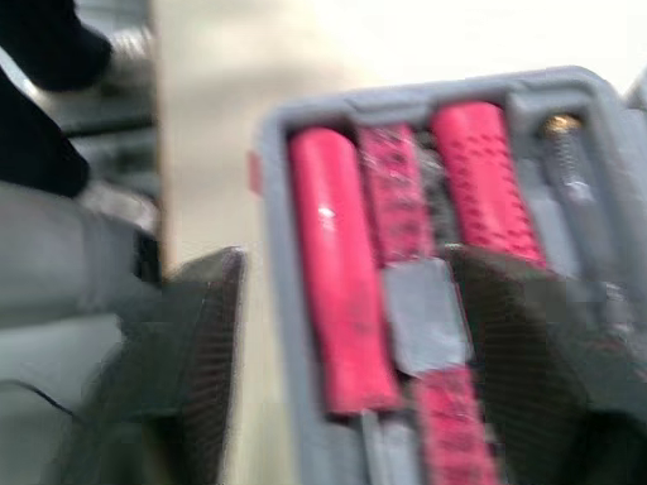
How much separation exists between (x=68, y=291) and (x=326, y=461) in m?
0.24

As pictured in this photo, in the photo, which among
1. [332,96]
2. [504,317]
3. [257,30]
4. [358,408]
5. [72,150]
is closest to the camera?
[504,317]

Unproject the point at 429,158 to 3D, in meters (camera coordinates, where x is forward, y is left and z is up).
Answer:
(0.164, -0.034, 0.028)

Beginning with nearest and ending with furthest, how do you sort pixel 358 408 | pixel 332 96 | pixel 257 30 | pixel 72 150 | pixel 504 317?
pixel 504 317
pixel 358 408
pixel 332 96
pixel 257 30
pixel 72 150

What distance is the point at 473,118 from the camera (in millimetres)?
162

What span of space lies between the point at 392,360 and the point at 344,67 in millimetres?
108

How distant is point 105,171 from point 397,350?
0.86m

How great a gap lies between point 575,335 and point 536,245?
93mm

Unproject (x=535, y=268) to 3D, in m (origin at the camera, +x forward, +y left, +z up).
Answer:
(0.082, -0.034, -0.004)

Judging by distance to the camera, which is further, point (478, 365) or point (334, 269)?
point (334, 269)

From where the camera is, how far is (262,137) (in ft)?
0.53

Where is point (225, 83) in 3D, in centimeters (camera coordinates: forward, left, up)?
(18.6, 3.8, 6.1)

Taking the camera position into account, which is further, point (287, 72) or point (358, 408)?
point (287, 72)

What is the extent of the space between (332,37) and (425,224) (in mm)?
85

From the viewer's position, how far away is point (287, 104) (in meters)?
0.16

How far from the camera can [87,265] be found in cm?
32.7

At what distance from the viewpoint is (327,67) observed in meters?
0.19

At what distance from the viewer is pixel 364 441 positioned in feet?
0.47

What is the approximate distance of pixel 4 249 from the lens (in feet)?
0.90

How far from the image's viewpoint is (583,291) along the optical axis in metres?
0.16

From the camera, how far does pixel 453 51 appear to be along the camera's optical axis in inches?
7.36

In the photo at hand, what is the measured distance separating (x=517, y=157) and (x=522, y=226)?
0.088 feet

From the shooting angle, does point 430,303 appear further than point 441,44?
No
